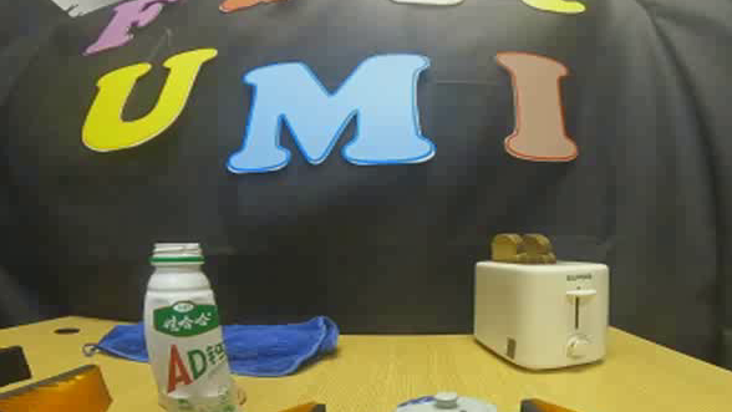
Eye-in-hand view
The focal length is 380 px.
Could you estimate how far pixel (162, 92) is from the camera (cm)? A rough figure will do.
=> 66
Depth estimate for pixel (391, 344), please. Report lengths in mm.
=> 527
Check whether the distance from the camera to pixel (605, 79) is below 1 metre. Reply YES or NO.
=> YES.
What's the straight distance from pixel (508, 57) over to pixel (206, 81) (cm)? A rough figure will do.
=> 57
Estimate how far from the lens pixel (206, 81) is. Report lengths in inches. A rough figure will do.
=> 26
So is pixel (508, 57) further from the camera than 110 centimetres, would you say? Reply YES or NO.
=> NO.
